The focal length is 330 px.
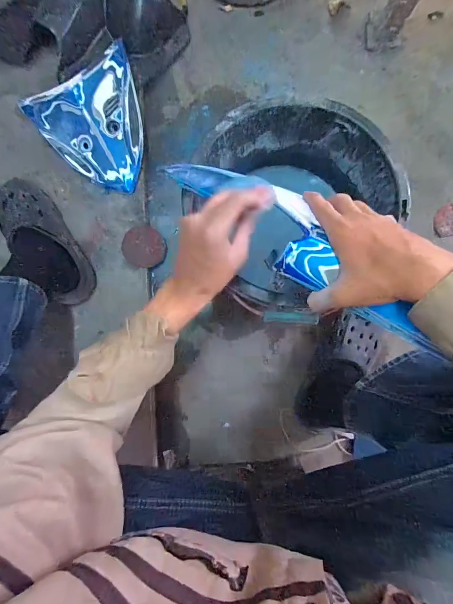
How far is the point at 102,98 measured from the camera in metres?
0.714

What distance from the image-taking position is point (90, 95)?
2.330 feet

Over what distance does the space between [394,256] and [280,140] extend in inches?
14.89

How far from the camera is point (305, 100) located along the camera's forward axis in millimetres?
508

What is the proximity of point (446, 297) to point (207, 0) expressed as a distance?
3.158 ft

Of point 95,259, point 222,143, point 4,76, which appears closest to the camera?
point 222,143

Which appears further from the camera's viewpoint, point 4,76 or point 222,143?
point 4,76

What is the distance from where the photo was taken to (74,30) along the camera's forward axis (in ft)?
2.420

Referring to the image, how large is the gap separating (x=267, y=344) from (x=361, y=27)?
31.67 inches

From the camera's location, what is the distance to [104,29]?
0.748 meters

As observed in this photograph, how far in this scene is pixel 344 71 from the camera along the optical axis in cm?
78.3

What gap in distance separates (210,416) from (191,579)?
0.463m

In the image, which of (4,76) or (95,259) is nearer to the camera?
(95,259)

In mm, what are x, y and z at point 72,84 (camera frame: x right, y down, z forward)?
(-336, -475, 713)

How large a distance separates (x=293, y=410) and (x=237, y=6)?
991 millimetres

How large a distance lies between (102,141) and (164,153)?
0.134 meters

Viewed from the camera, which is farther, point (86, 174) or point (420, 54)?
point (420, 54)

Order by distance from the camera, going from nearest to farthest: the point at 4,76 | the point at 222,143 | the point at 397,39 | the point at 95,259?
the point at 222,143 → the point at 95,259 → the point at 397,39 → the point at 4,76

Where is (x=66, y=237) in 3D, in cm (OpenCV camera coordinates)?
(-33.6, -13.4, 68.4)

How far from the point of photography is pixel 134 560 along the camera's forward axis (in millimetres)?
231

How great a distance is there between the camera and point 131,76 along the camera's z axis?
74.8 centimetres

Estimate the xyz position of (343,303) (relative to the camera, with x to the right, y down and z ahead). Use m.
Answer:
(0.116, 0.001, 0.321)

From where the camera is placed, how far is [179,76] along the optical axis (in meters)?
0.815
